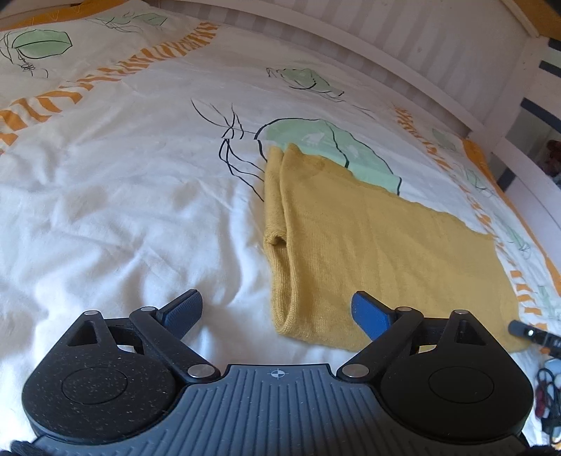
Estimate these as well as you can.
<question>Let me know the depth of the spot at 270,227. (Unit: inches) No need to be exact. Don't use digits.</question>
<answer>eight inches</answer>
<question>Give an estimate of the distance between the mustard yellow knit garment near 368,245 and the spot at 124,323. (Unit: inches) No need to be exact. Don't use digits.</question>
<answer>eight inches</answer>
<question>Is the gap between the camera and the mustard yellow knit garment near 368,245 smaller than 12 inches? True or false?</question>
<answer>true</answer>
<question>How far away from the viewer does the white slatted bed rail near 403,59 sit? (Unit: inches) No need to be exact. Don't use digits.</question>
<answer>thirty-three inches</answer>
